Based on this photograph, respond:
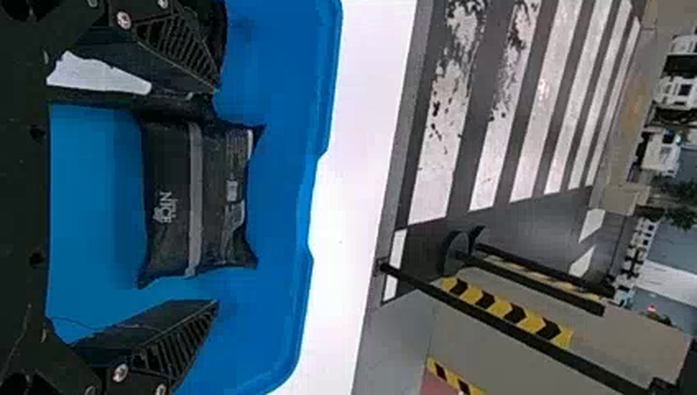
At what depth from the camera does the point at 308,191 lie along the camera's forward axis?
0.278 meters

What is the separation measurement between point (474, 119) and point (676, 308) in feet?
33.928

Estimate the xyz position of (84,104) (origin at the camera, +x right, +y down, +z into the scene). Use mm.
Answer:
(-155, -54, 207)

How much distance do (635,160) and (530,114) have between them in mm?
6219

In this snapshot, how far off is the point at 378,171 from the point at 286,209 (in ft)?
0.617

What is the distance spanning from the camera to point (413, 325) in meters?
2.304

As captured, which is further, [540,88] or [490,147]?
[540,88]

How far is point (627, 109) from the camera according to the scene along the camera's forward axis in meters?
5.444

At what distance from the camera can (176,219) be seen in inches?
9.50

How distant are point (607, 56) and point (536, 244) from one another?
2284mm

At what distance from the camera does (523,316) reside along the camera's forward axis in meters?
2.119

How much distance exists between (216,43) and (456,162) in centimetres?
205.2

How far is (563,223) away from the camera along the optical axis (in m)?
4.545

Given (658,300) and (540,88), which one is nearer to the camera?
(540,88)

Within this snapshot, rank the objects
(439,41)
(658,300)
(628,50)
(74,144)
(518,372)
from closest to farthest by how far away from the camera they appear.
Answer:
(74,144), (439,41), (518,372), (628,50), (658,300)

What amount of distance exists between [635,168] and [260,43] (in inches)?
357.52

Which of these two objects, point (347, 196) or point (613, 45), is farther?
point (613, 45)

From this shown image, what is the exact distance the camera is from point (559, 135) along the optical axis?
3.516 m

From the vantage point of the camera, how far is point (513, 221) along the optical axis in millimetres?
3188

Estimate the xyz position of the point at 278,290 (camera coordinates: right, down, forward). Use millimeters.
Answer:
(-59, 80, 300)

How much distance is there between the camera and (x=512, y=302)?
2212mm

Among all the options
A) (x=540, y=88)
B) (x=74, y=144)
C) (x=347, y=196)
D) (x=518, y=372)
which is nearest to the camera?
(x=74, y=144)

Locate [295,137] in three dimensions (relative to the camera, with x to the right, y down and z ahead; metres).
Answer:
(-0.041, -0.045, 0.270)
